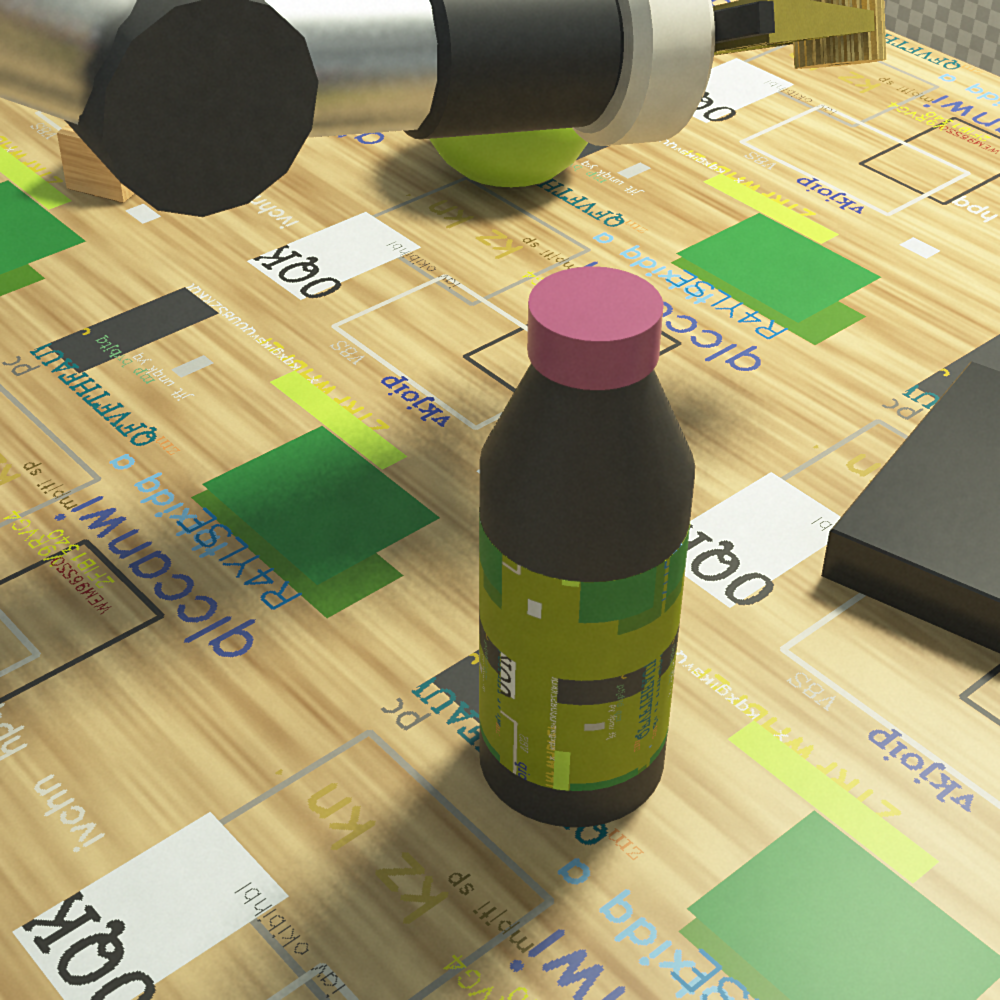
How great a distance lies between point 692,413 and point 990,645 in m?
0.14

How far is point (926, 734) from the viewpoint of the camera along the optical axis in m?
0.47

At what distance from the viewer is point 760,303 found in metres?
0.64

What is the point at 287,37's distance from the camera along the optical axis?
42.5cm

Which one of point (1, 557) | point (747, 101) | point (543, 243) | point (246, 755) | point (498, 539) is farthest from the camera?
point (747, 101)

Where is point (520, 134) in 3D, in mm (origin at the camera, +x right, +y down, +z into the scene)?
(8, -145, 668)

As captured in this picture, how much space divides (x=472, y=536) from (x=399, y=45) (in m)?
0.16

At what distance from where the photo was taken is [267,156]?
1.450 feet

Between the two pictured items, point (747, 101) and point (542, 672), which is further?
point (747, 101)

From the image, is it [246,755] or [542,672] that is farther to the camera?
[246,755]

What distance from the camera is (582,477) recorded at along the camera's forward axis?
0.38 metres

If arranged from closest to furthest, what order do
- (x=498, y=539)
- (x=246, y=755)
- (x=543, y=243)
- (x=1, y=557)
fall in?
(x=498, y=539) < (x=246, y=755) < (x=1, y=557) < (x=543, y=243)

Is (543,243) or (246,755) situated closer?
(246,755)

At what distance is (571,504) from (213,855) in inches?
5.64

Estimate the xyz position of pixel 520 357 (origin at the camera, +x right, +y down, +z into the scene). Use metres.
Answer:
(0.008, -0.052, 0.615)

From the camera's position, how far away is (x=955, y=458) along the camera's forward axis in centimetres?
53.9

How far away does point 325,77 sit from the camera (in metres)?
0.45

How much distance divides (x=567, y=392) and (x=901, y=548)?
17.3cm

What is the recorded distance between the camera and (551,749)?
43.0cm

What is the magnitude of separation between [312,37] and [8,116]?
362 millimetres

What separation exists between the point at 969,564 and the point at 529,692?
0.516 ft

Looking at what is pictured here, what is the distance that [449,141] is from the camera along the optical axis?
680 mm

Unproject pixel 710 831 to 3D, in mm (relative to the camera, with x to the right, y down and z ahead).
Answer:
(56, 88, 448)
